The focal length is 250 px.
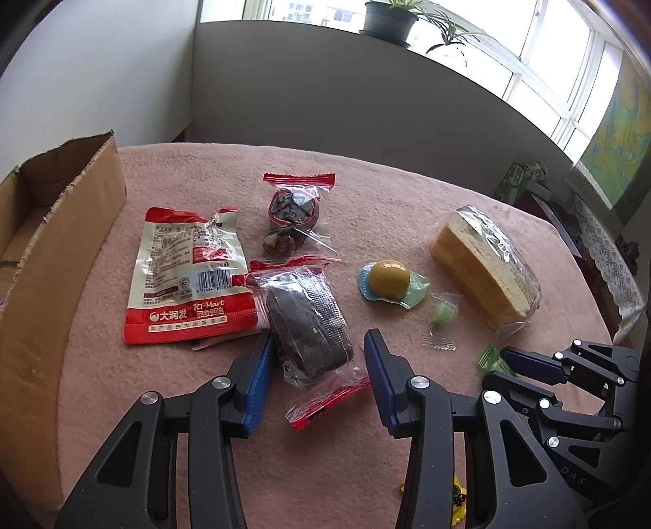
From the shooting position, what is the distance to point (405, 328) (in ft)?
0.486

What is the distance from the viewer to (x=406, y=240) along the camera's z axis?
0.201 meters

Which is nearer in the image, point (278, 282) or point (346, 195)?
point (278, 282)

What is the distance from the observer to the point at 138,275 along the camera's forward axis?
0.126 metres

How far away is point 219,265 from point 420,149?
76.6cm

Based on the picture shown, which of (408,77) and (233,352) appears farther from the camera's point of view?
(408,77)

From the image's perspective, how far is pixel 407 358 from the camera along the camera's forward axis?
13.5cm

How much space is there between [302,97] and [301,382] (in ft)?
2.249

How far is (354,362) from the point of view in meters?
0.114

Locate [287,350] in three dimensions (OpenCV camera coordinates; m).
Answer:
(-0.014, 0.035, 0.105)

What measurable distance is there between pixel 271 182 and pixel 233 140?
23.61 inches

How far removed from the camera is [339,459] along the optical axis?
0.093 meters

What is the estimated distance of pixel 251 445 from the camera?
90 millimetres

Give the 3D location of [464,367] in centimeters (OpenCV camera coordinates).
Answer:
(9.4, 6.4, 13.6)

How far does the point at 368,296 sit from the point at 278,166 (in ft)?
0.520

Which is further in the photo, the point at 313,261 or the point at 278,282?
the point at 313,261

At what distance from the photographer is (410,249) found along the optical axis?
195mm
